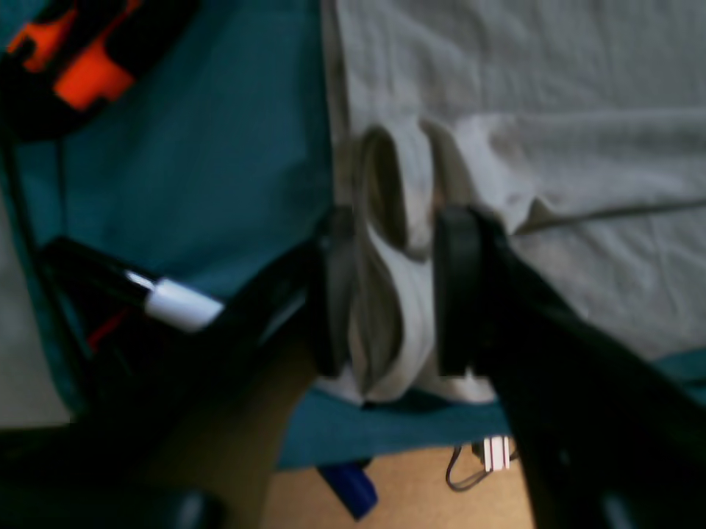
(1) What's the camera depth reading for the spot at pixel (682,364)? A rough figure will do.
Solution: 180 mm
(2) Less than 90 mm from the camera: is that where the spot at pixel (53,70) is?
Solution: No
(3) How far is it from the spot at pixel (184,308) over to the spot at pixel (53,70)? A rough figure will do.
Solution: 105 mm
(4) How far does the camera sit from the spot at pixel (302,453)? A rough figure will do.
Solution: 159 mm
